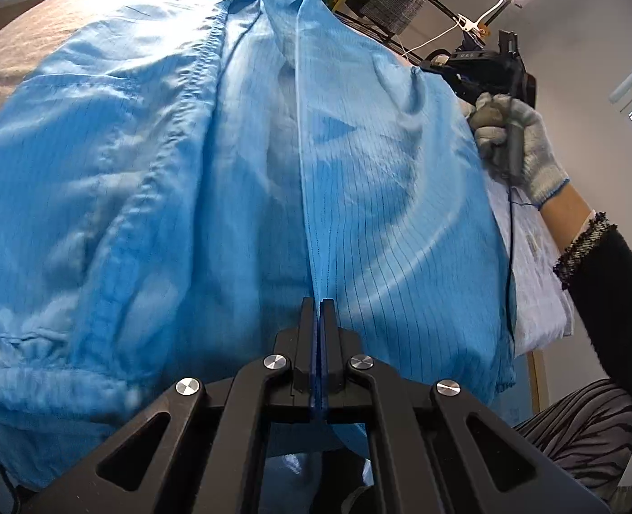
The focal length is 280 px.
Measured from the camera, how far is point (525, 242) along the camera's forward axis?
0.341 meters

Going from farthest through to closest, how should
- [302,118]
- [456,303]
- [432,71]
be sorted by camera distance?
1. [432,71]
2. [302,118]
3. [456,303]

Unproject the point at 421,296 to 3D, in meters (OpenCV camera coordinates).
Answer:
(0.058, 0.022, 0.144)

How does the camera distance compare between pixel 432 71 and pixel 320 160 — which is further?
pixel 432 71

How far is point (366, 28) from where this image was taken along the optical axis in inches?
35.01

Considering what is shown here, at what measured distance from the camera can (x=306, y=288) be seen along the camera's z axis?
0.134 meters

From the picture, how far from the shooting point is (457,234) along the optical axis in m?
0.174

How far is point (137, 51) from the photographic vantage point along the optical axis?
0.141 meters

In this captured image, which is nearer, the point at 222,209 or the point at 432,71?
the point at 222,209

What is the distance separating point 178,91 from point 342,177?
0.125 metres

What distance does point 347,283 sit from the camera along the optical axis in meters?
0.139

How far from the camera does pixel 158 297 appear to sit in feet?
0.304

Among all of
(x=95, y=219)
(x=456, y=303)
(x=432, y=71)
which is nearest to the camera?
(x=95, y=219)

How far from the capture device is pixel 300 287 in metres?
0.133

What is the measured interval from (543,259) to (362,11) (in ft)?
3.168

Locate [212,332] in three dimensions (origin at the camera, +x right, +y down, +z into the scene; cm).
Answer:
(-4.1, 3.1, 10.4)

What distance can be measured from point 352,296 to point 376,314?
0.57 inches

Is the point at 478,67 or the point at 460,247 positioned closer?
the point at 460,247

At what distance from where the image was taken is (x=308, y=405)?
6.9cm

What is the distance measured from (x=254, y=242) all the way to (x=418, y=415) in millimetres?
100

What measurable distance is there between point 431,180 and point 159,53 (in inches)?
9.50

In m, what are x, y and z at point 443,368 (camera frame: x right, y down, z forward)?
(0.070, 0.063, 0.134)

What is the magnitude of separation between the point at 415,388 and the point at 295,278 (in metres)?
0.079
